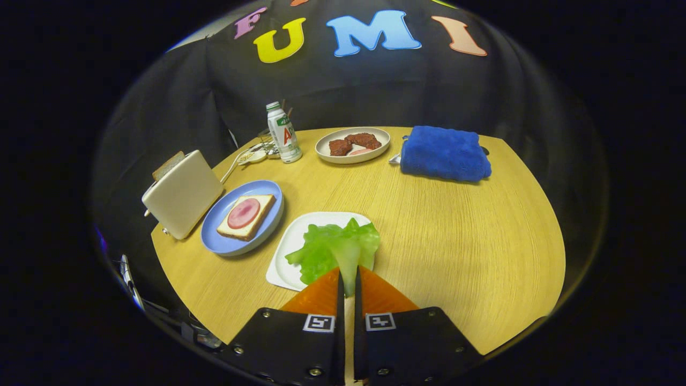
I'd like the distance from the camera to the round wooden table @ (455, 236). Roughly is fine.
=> 22 centimeters, roughly.
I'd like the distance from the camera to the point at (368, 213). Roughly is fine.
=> 29 centimeters, roughly.
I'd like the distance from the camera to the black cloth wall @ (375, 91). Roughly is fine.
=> 57 centimeters, roughly.
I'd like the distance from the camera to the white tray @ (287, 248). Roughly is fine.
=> 25 centimeters, roughly.
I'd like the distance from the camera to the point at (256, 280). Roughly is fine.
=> 21 centimeters, roughly.
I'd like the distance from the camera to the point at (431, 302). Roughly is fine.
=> 16 centimeters, roughly.
